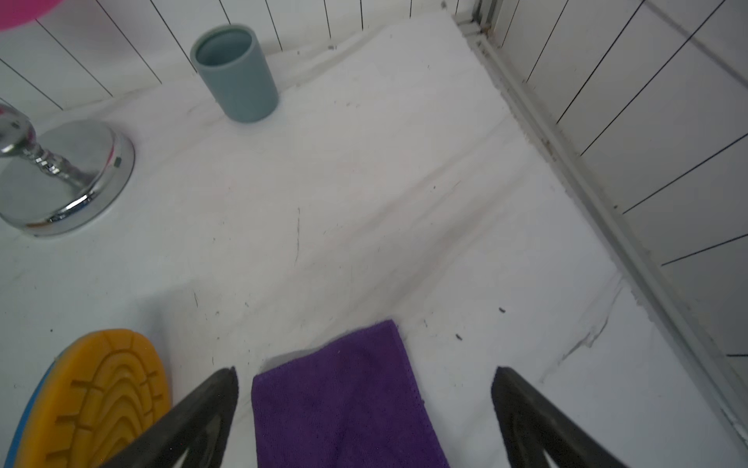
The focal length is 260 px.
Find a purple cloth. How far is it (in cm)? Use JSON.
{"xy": [343, 404], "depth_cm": 19.7}
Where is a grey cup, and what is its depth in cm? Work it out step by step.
Position in the image: (234, 72)
Edge pixels: (210, 91), (264, 56)
Size in the image = √((264 - 210)² + (91 - 56)²) = 64 px
Actual size ≈ 7.3 cm
Distance = focal length · actual size / size in the image = 260 · 7.3 / 64 = 29.7 cm
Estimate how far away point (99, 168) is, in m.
0.303
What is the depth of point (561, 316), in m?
0.219
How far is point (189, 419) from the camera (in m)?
0.065
